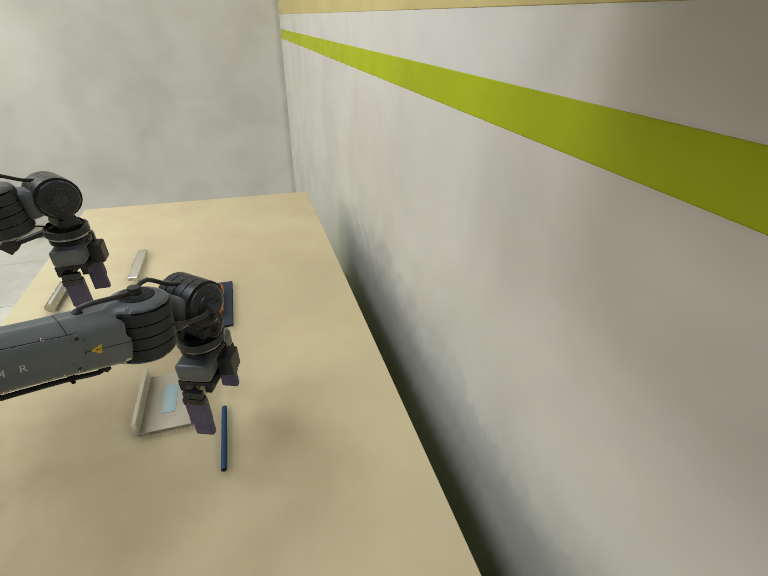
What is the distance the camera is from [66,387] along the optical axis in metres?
0.849

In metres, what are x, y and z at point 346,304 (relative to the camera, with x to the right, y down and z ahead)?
(-0.101, 0.044, 1.120)

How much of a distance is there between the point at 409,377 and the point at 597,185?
88.7 cm

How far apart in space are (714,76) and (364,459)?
681mm

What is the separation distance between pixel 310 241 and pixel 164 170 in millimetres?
2587

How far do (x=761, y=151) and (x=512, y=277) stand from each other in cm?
35.9

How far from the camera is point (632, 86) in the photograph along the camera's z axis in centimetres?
40.5

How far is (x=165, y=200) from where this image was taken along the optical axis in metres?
3.488

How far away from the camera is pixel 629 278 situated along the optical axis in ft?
1.445

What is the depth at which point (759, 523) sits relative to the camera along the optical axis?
0.351 metres

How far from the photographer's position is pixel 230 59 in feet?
10.205

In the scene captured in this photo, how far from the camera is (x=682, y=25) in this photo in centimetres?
35.2

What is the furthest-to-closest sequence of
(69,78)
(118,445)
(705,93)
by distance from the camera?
1. (69,78)
2. (118,445)
3. (705,93)

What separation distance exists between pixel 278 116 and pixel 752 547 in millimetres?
3659

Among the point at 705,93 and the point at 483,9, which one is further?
the point at 483,9

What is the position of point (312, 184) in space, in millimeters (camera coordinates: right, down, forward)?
(-456, -660, 2654)

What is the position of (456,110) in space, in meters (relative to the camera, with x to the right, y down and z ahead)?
(0.129, -0.317, 0.743)

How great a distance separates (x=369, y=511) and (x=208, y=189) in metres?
3.460

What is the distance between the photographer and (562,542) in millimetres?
624

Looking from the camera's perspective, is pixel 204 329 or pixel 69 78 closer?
pixel 204 329

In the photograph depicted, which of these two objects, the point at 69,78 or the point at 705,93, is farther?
the point at 69,78

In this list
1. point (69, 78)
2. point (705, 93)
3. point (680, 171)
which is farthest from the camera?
point (69, 78)

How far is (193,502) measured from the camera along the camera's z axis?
0.655 m
